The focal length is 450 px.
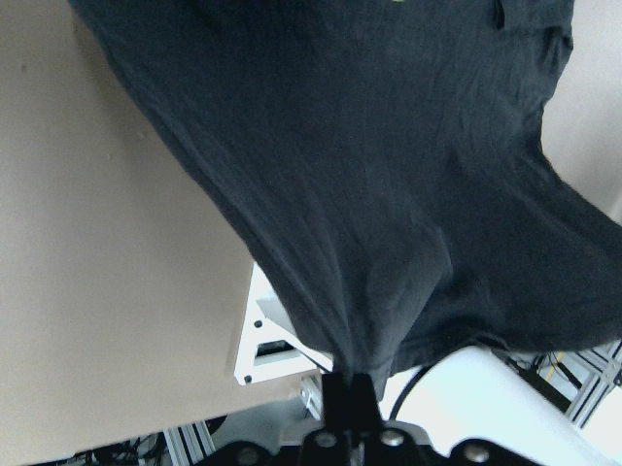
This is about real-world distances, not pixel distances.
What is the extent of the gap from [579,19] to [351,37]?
35.7 cm

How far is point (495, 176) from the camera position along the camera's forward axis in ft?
1.403

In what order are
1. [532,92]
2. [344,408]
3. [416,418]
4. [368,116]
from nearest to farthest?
[344,408] < [416,418] < [368,116] < [532,92]

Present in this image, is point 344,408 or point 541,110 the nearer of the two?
point 344,408

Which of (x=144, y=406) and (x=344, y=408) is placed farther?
(x=144, y=406)

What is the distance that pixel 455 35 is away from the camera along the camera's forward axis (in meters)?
0.364

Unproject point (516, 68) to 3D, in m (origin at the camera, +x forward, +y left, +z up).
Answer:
(0.419, -0.190, 0.156)

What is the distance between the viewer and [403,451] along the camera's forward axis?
4.33 inches

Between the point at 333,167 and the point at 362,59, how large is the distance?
0.078 m

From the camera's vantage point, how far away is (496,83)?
1.346ft

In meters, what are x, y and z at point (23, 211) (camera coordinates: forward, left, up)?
(0.316, 0.201, 0.017)

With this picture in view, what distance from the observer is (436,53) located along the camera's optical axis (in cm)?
35.7

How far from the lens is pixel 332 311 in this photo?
0.661 ft

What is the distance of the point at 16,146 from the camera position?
293 millimetres

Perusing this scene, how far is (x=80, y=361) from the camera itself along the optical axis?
1.295 feet

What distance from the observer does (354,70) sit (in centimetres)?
31.9

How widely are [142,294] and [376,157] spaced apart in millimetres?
232

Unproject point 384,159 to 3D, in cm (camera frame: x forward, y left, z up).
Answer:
(34.7, -5.6, 5.8)

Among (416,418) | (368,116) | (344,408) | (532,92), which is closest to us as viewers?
(344,408)

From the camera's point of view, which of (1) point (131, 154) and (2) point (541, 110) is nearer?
(1) point (131, 154)

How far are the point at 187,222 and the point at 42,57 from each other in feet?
0.512

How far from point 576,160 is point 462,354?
18.18 inches

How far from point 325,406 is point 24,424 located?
384mm
